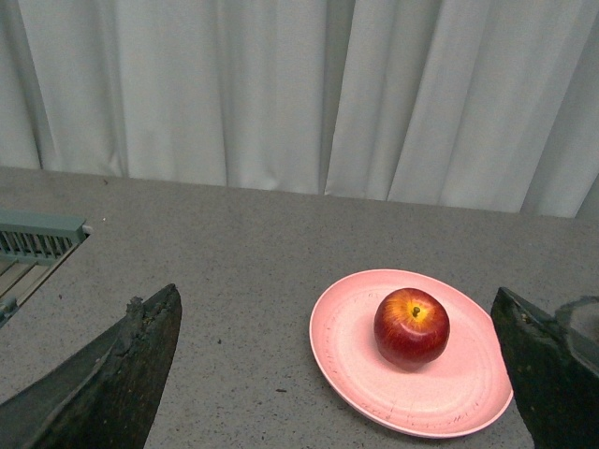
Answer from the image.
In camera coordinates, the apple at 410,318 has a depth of thirty-nine centimetres.
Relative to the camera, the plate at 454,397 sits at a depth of thirty-nine centimetres.
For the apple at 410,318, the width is eight centimetres.
